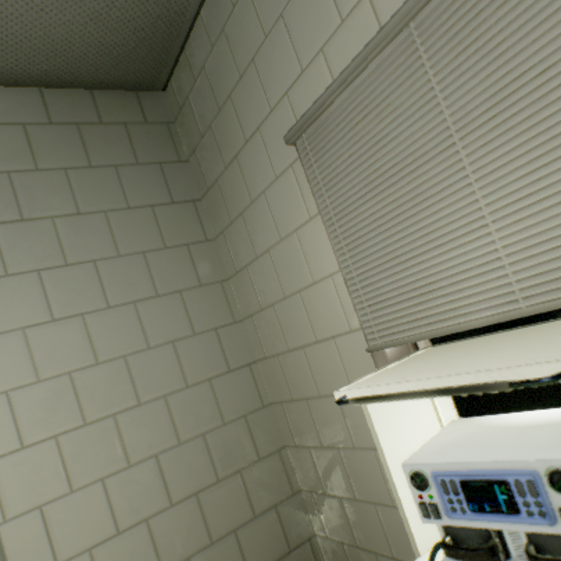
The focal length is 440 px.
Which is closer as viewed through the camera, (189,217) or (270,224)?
(270,224)

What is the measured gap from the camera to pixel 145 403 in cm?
216

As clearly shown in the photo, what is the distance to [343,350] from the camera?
1.88 metres

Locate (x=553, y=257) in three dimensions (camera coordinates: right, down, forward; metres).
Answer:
(0.68, -0.05, 1.09)

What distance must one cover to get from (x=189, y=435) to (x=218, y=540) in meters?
0.53

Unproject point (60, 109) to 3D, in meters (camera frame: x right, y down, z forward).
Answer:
(-1.15, -0.89, 2.39)

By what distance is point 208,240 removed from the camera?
102 inches

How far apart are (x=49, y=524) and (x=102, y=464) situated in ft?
0.95

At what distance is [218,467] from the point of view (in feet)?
7.35

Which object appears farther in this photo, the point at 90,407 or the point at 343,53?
the point at 90,407

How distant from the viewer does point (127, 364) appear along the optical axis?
217 centimetres

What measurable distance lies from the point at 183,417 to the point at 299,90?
1.61 m

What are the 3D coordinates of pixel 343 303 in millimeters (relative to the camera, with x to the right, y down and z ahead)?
(261, 97, 1817)

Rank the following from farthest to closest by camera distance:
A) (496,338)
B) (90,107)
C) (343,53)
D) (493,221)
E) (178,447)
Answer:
(90,107) > (178,447) > (343,53) > (493,221) > (496,338)

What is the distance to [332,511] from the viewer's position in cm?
221

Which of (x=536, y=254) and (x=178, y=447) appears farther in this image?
(x=178, y=447)

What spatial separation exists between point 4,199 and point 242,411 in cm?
156

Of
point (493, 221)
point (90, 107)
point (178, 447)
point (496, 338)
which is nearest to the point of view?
point (496, 338)

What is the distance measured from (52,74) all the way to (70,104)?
169 mm

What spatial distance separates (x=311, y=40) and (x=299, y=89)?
0.17 meters

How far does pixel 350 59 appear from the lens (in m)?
1.54

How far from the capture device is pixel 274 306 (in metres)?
2.25

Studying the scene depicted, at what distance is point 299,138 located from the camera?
5.81 feet
